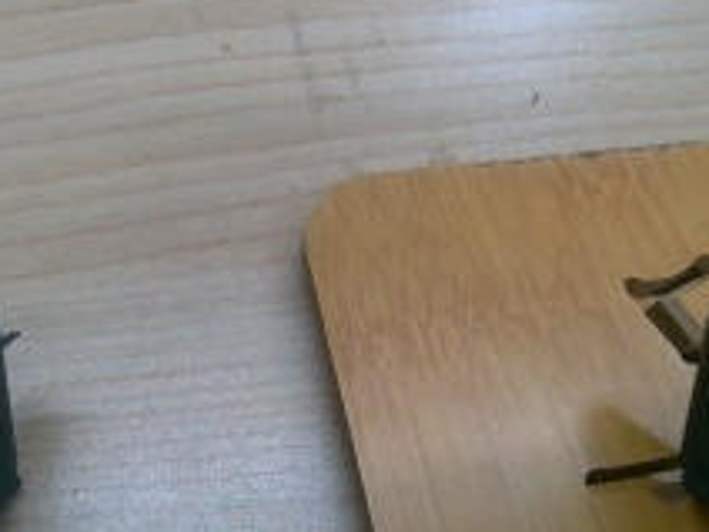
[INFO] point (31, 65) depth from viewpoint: 130 mm
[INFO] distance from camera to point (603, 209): 124 mm
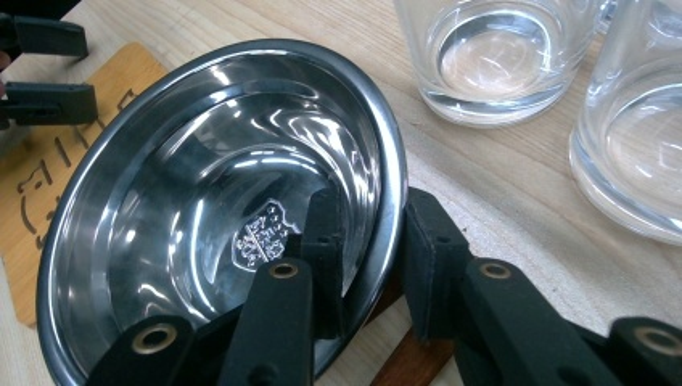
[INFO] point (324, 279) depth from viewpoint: 75 mm
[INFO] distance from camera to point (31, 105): 191 mm
